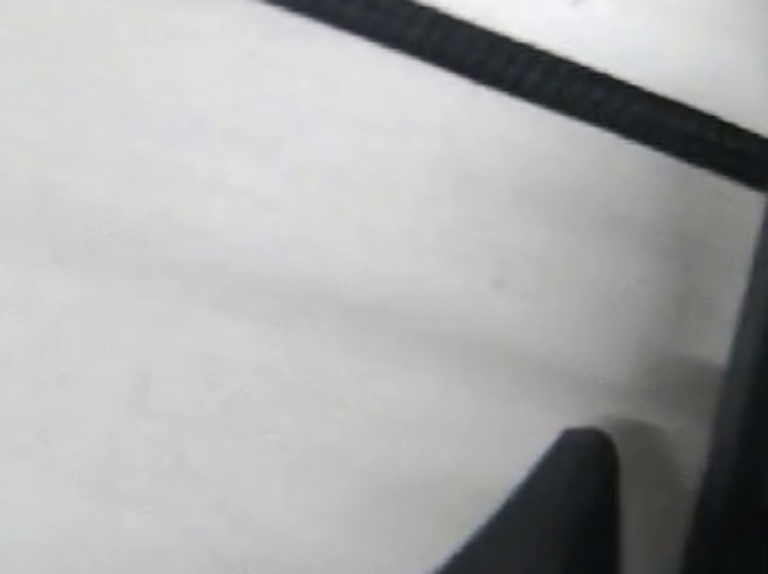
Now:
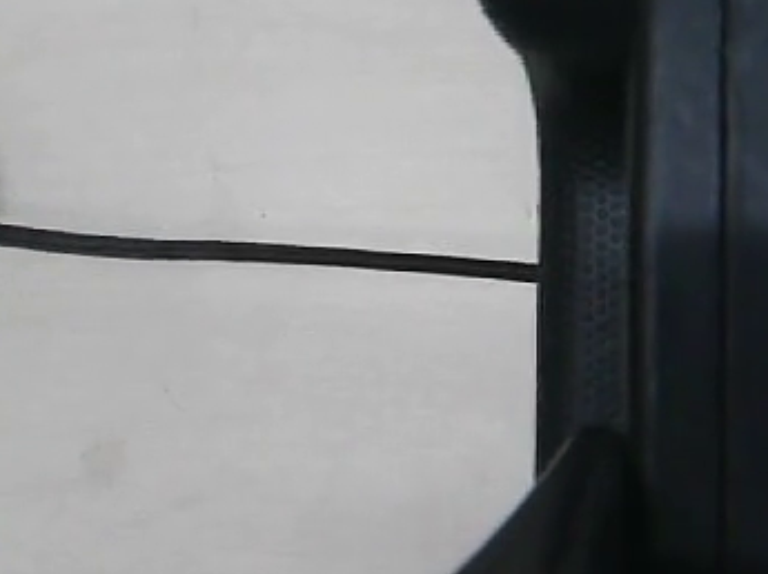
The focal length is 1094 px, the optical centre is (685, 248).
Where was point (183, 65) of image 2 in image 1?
out of view
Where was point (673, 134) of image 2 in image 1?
moved
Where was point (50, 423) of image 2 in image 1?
out of view
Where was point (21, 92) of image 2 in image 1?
out of view
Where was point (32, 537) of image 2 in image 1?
out of view
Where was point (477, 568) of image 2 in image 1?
on the gripper
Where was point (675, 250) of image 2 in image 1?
moved
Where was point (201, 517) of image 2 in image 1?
out of view
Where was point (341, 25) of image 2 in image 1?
out of view
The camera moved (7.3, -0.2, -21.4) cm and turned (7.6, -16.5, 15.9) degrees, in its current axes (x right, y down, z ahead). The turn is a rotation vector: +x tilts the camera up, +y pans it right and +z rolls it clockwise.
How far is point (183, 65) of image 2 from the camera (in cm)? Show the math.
Match in image 1: out of view, so can't triangulate
Estimated depth: about 37.3 cm
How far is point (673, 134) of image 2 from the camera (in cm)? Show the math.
Match in image 1: it moved, so can't triangulate
Estimated depth: about 10.8 cm
